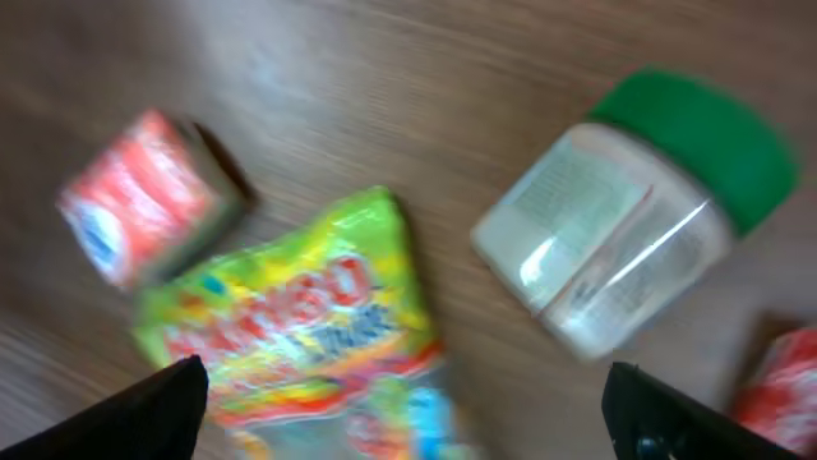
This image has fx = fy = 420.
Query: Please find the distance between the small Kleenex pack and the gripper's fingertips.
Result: 6 inches
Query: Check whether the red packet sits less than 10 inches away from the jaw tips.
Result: yes
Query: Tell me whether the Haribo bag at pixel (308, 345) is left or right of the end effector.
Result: left
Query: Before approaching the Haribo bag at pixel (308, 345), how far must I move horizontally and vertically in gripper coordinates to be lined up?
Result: 2 inches to the left; 2 inches down
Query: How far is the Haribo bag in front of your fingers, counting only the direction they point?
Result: 3 inches
